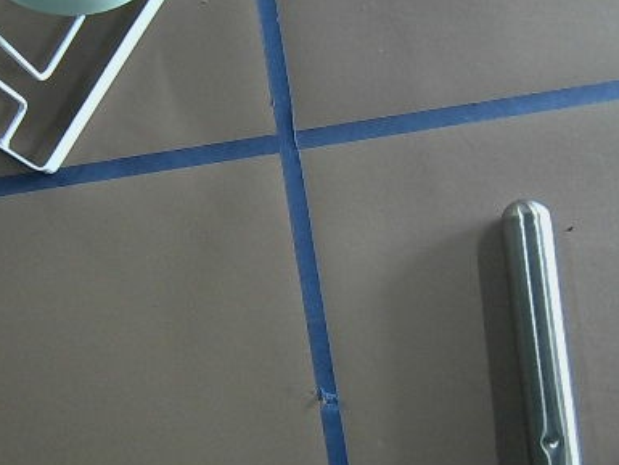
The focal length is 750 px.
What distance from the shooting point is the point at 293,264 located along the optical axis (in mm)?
381

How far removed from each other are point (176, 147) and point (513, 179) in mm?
174

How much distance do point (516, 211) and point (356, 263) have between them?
8.3cm

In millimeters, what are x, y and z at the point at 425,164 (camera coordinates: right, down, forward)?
(59, -35, 385)

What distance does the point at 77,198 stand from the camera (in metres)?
0.382

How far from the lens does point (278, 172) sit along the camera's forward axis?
38.4cm

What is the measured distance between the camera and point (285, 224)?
383 mm

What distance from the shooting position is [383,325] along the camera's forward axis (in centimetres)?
38.0

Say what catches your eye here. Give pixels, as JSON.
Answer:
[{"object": "white wire rack", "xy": [28, 63]}]

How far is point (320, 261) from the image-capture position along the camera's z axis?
381mm

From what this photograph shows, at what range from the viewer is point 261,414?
0.376m

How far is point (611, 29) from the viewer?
1.284 feet

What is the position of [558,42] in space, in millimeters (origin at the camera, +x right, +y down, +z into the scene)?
(128, -98, 391)

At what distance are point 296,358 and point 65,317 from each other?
11.9 centimetres

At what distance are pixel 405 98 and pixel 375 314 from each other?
112 mm
